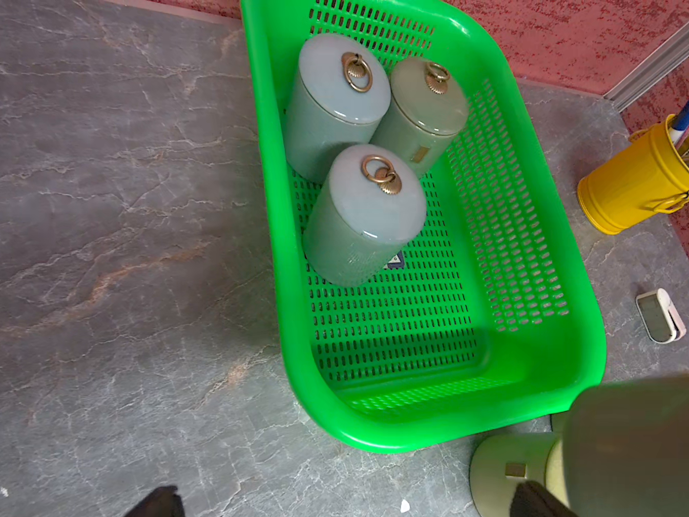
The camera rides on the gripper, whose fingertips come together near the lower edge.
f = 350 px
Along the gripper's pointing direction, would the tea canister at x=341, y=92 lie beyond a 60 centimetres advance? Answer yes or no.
No.
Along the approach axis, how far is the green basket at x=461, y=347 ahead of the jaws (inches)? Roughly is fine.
About 9 inches.
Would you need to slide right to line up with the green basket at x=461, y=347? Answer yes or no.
Yes.
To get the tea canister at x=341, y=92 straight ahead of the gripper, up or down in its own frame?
Up.
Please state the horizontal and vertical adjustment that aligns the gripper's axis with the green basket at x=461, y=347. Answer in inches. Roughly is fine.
Right: 5 inches; down: 4 inches.
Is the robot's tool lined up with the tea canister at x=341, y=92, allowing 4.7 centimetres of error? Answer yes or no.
No.
